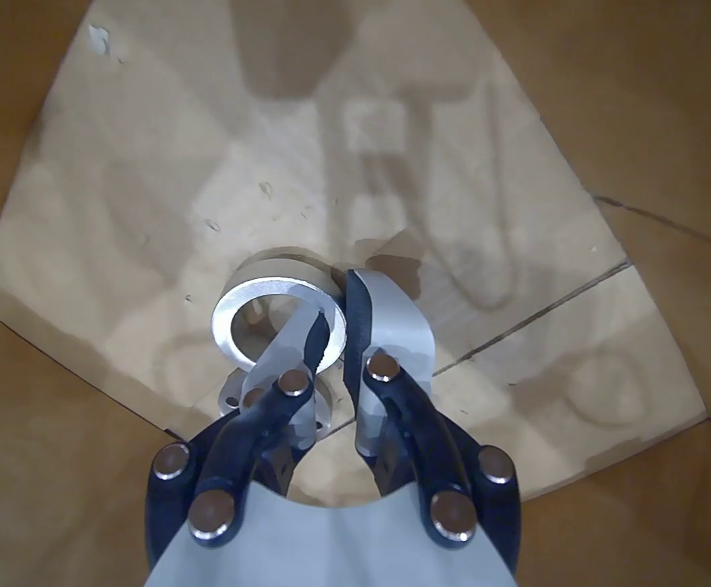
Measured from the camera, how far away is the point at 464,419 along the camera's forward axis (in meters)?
0.162

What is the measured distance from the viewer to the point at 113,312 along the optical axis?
0.138 metres

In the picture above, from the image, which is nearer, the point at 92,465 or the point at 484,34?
the point at 484,34

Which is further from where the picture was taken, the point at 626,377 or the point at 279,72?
the point at 626,377

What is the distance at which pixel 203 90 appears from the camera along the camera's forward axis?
3.84 inches

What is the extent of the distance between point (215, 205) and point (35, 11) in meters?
0.070

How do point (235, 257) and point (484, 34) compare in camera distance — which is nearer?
point (484, 34)

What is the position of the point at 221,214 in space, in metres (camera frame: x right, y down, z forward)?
(-0.050, -0.027, 0.117)

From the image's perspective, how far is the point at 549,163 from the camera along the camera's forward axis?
0.104 metres

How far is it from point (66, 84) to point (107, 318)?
9.4 cm

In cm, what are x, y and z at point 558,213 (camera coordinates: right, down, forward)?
(7.0, -2.7, 11.2)

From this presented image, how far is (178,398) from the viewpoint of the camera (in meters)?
0.162

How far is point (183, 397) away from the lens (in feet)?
0.530

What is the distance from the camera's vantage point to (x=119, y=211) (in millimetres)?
117

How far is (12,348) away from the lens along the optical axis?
14.1 cm

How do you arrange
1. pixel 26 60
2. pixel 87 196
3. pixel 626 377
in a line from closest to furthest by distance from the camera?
pixel 26 60, pixel 87 196, pixel 626 377

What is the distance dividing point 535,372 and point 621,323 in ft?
0.131

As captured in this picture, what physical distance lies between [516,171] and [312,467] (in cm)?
17.7

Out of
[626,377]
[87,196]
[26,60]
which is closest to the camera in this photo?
[26,60]

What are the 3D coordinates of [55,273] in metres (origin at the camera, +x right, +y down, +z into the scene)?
(-0.129, -0.007, 0.130)

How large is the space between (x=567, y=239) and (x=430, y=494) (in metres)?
0.100

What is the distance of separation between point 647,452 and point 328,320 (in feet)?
0.608

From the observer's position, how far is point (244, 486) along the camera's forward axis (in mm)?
61
